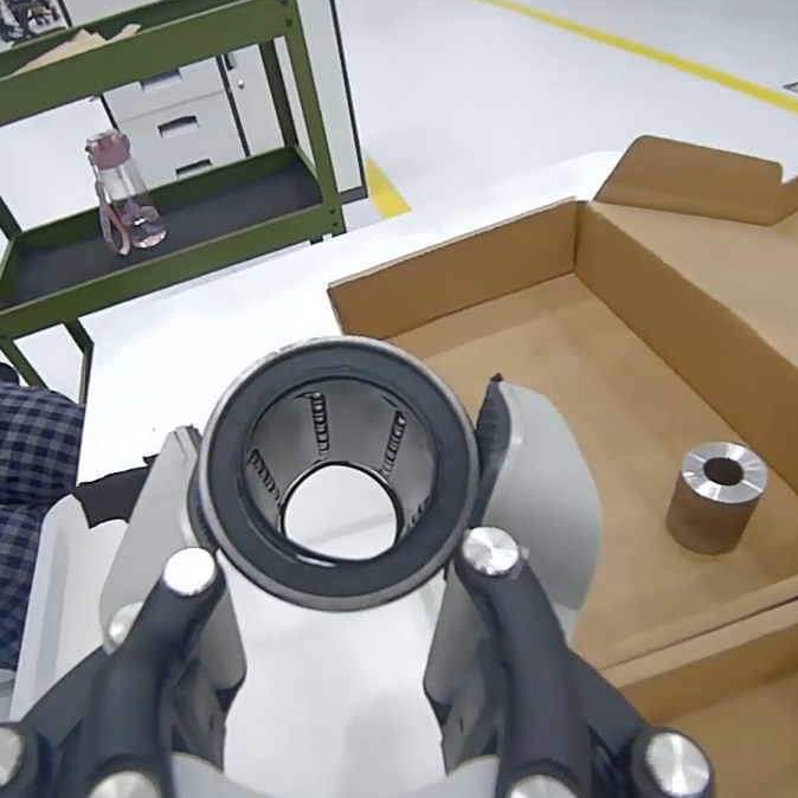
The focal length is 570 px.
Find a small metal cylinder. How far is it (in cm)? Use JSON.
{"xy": [716, 496], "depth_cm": 26.6}
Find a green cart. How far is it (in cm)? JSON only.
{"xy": [79, 75], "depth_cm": 77.1}
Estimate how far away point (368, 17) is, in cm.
379.8
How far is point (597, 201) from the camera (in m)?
0.433
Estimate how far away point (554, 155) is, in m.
1.903
